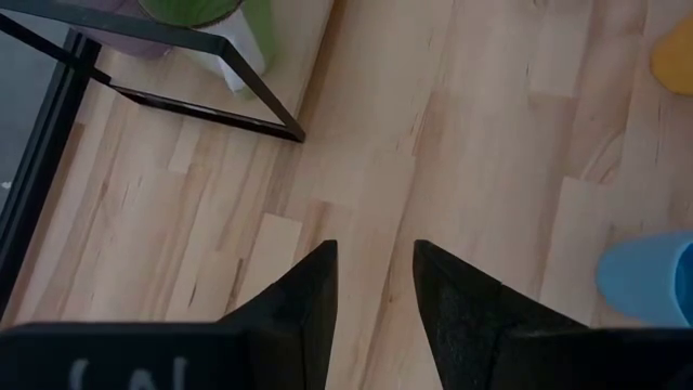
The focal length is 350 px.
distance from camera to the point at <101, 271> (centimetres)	37
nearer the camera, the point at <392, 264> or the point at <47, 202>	point at <392, 264>
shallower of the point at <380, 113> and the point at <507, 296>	point at <507, 296>
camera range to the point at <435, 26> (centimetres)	36
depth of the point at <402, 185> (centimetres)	34
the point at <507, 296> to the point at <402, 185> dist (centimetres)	28
